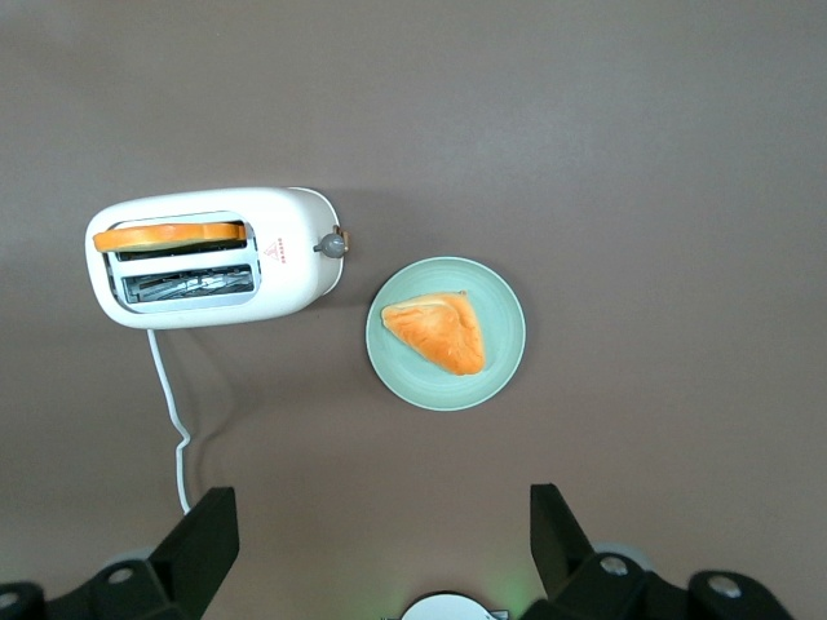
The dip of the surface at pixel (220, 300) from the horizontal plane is 27°.
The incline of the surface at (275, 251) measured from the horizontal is 2°.
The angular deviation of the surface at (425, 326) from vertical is 75°.
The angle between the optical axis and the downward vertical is 11°.
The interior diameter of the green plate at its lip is 18.6 cm.
